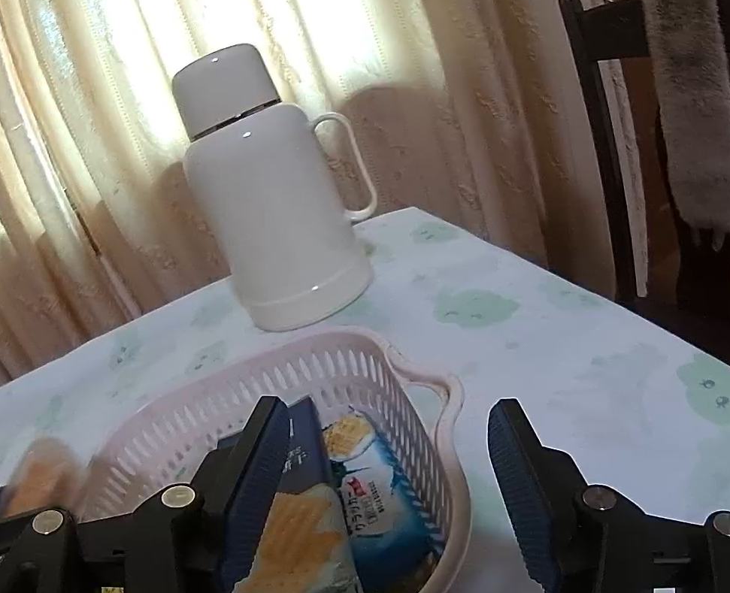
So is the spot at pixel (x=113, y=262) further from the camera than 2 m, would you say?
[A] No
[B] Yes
[A]
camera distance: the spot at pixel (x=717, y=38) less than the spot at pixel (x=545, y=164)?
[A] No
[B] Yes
[B]
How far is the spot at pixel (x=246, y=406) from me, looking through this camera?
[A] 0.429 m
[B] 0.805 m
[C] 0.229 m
[C]
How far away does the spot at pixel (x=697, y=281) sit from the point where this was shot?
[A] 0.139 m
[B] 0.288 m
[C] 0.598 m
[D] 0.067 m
[C]
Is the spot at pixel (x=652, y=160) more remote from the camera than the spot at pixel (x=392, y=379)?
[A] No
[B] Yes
[B]
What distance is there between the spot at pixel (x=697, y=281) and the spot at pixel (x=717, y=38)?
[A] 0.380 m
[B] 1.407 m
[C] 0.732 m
[A]
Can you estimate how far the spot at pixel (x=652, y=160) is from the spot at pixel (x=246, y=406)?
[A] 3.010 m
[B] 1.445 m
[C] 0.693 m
[B]
